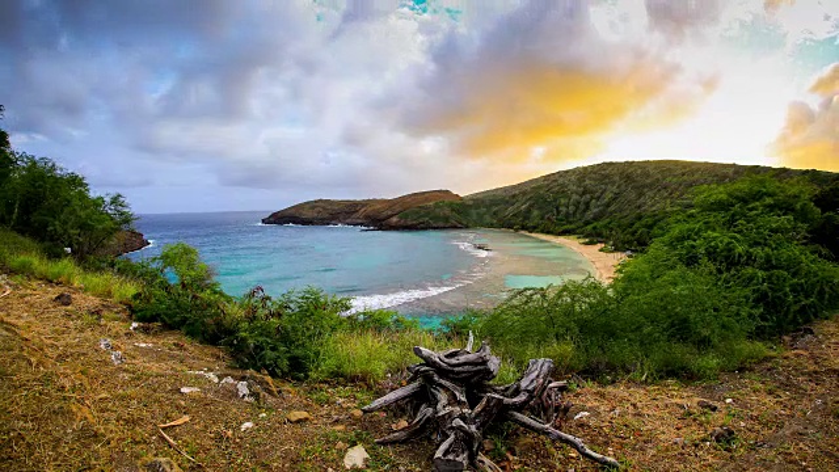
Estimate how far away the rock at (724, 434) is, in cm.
423.0
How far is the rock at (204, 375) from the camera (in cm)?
455.7
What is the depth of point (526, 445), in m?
3.984
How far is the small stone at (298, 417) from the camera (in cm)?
412.9
